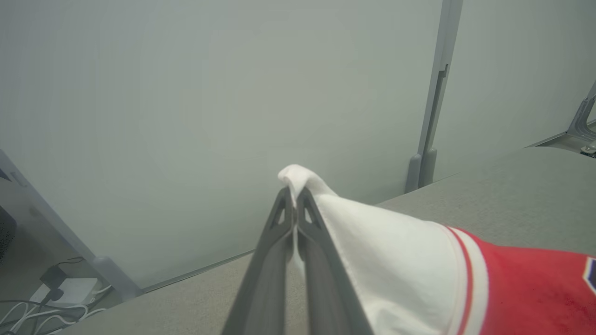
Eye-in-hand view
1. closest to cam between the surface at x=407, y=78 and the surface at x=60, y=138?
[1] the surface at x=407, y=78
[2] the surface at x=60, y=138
[2]
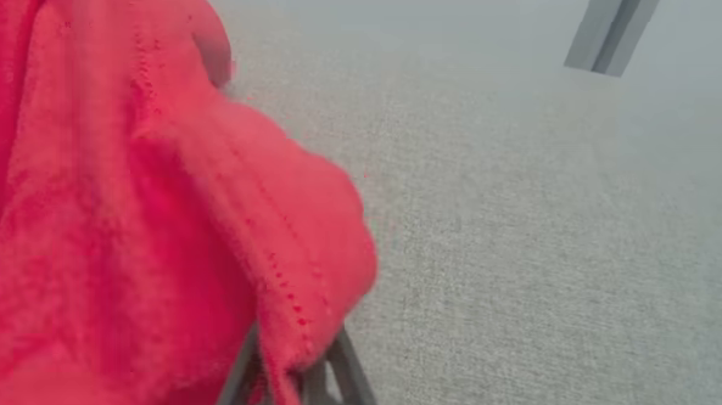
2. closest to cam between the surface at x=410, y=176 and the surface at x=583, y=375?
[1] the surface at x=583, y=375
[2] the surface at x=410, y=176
[1]
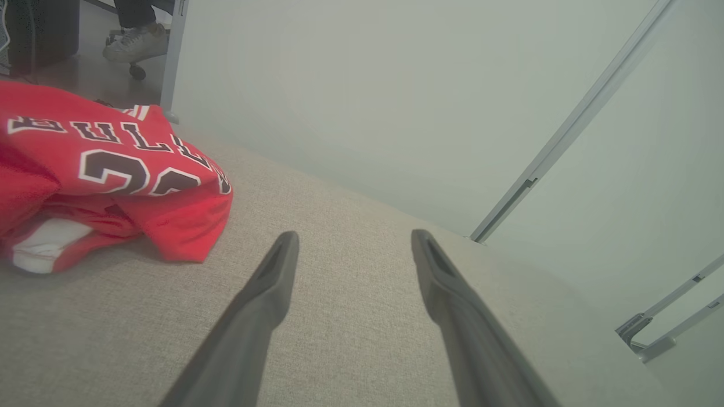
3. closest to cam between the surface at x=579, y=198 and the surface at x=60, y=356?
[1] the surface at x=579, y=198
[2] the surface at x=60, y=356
[2]
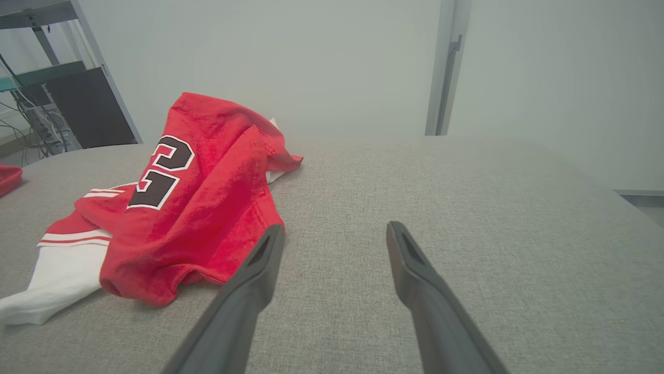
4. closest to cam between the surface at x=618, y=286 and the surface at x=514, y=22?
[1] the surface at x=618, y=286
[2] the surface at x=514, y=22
[1]
